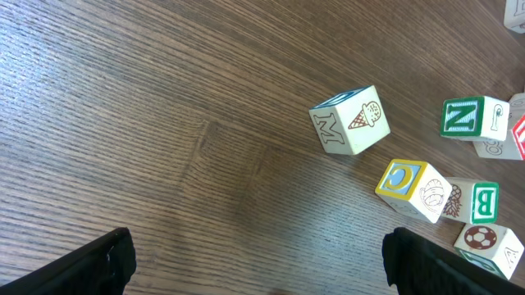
Wedging a spacer between the pale cube at (471, 207) and the white cube at (349, 118), should it be placed just left or right of the pale cube at (471, 207) in the image?

left

In a horizontally mirrored copy of this shot, the white cube at (349, 118) sits on which side of the pale cube at (471, 207), left or right?

right

Between saying the yellow-faced cube at (414, 188) is on the photo's right and saying it is on the photo's left, which is accurate, the first or the second?

the first

If you ran np.flipud on the photo, which side would the yellow-faced cube at (414, 188) appear on, left or right?

right

